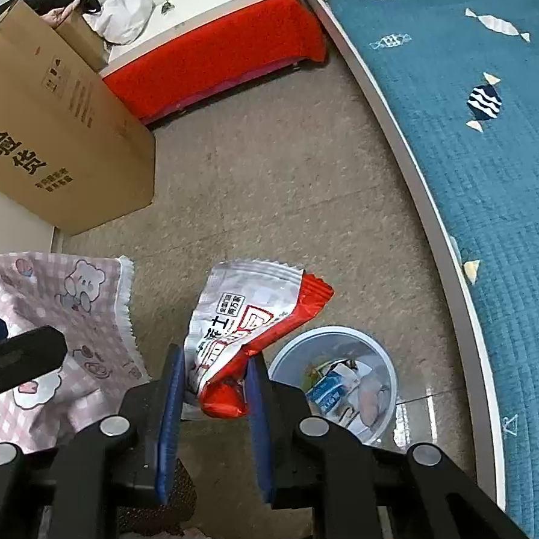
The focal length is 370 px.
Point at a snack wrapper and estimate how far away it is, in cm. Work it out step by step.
Pixel: (243, 332)
Edges: (190, 390), (286, 264)
Span in the image = sqrt((286 - 190)^2 + (390 - 264)^2) = 158 px
Real span ≈ 5.3 cm
Depth = focal length * real span / span in the image = 370 * 5.3 / 158 = 12.4 cm
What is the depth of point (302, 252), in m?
1.008
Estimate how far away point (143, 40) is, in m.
1.124
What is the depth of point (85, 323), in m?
0.522
